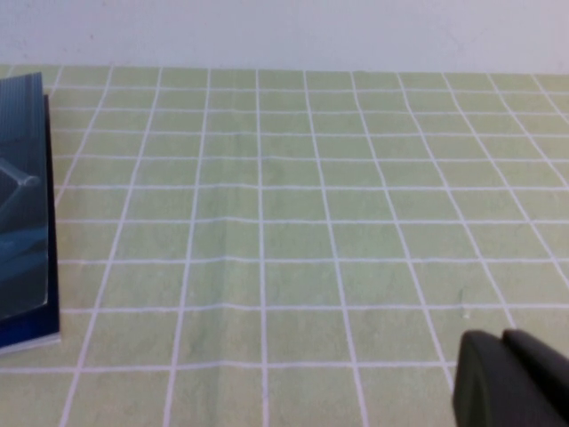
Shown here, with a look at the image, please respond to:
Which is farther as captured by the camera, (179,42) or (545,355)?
(179,42)

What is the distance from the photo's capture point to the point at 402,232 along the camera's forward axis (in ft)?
1.25

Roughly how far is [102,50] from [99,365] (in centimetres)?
36.9

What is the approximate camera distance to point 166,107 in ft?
1.64

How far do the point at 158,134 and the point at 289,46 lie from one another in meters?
0.18

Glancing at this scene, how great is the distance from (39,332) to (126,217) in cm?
10.9

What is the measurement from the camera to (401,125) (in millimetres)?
496

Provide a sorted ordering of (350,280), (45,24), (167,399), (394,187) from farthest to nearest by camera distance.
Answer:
(45,24) → (394,187) → (350,280) → (167,399)

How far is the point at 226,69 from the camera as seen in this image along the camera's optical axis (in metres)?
0.56

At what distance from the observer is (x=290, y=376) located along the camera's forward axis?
28.8cm

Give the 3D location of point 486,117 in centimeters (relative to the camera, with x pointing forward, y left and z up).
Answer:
(51.3, -19.3, 10.2)

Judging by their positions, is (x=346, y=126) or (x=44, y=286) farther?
(x=346, y=126)

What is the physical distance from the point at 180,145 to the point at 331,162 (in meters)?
0.13

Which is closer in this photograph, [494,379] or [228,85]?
[494,379]

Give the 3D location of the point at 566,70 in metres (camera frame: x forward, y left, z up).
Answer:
(0.592, -0.309, 0.168)

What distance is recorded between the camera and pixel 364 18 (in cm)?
54.1

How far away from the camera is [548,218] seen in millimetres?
403

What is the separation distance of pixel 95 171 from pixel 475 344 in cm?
36.7

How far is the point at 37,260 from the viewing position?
0.33m

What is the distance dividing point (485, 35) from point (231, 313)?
1.379 ft

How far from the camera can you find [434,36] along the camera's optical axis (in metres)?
0.56

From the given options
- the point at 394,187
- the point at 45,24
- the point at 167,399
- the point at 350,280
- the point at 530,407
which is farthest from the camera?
the point at 45,24

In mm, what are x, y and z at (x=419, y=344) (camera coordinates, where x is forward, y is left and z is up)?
(309, -78, -68)
